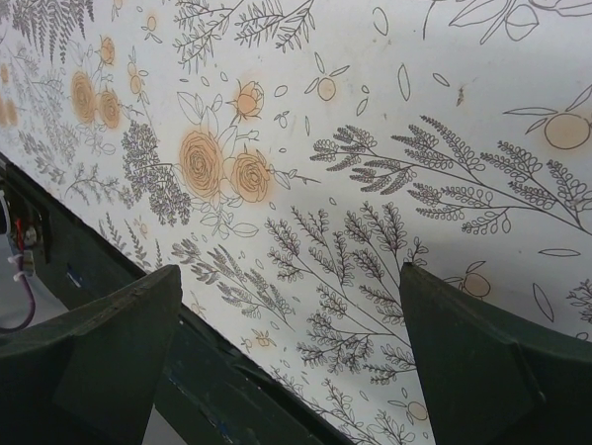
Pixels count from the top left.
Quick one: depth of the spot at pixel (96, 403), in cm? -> About 8.4 centimetres
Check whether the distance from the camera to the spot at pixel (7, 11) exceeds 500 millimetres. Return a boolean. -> False
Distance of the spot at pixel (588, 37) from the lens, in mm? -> About 109 millimetres
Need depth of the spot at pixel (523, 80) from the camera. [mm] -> About 121 millimetres
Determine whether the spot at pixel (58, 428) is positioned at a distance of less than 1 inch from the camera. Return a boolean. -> False
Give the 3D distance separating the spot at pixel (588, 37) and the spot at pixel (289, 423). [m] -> About 0.238 metres
